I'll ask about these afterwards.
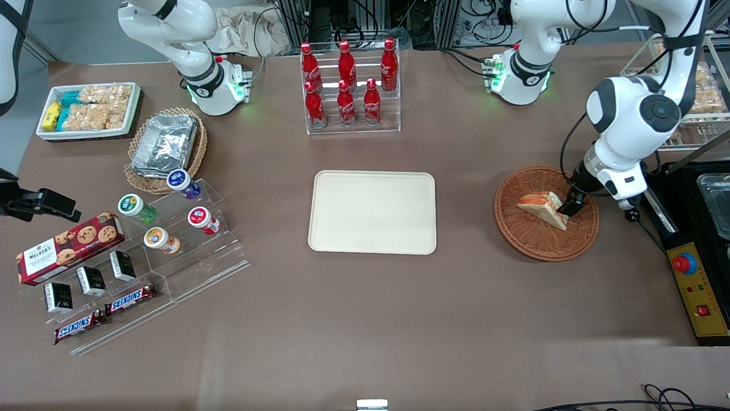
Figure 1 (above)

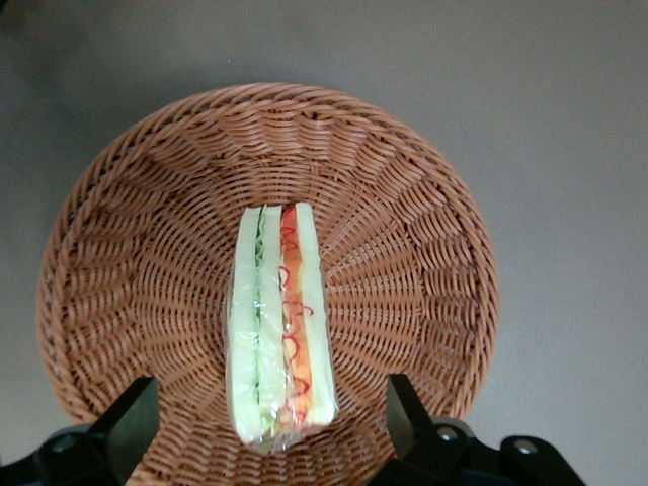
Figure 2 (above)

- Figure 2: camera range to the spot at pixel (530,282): 318 mm.
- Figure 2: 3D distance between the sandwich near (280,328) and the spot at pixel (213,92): 141 mm.
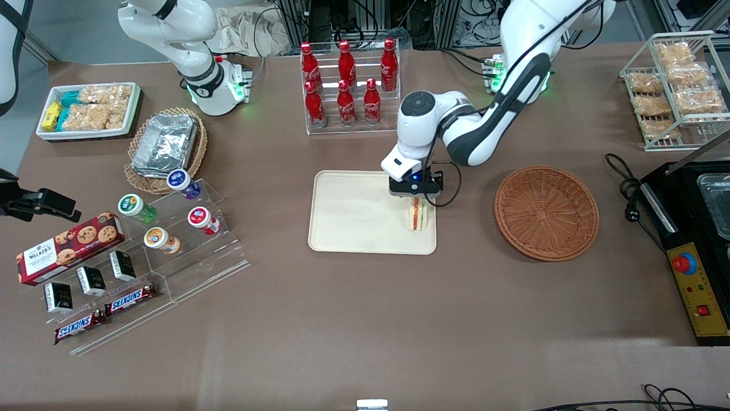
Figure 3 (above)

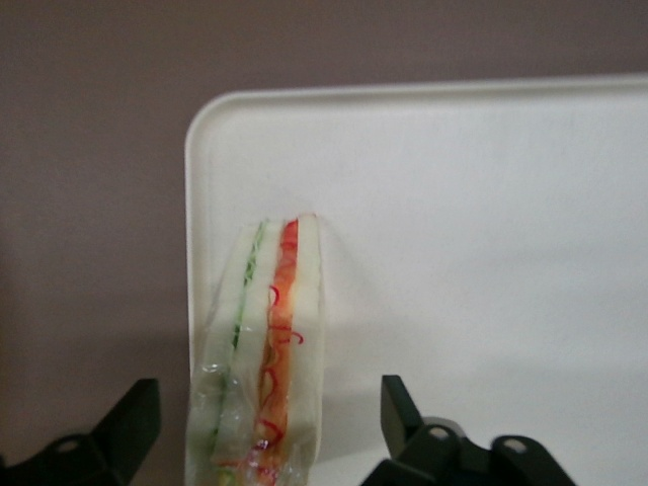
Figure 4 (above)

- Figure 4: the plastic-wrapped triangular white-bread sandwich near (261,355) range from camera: 170 mm.
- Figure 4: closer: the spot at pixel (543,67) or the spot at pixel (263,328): The spot at pixel (263,328).
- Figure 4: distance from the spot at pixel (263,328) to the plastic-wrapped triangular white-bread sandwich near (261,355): 15 mm.
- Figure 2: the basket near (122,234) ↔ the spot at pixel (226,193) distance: 74 mm.
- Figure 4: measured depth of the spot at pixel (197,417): 150 mm.
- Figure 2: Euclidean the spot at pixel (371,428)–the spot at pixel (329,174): 193 mm.
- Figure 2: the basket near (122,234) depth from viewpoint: 264 mm.
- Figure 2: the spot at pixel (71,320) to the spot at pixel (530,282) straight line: 334 mm.
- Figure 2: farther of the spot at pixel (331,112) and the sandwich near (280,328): The spot at pixel (331,112).
